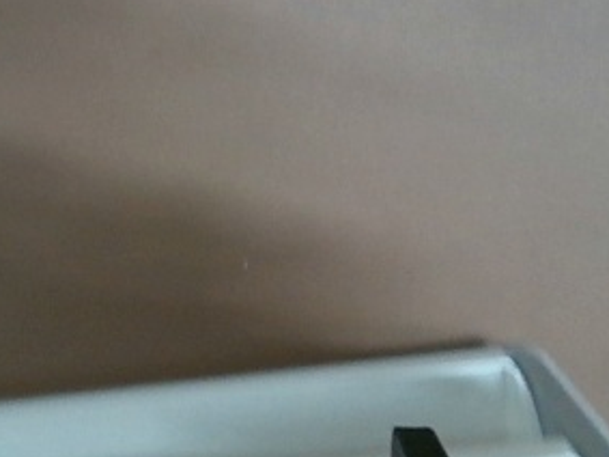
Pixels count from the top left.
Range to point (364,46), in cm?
The depth is 32.8 cm.
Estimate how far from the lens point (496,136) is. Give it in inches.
Its depth is about 13.7 in.
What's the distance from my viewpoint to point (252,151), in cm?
Approximately 33.8 cm.
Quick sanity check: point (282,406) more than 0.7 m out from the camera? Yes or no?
No.
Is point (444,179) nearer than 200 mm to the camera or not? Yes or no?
No.
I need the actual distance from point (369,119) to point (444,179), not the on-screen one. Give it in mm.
Looks like 41 mm.
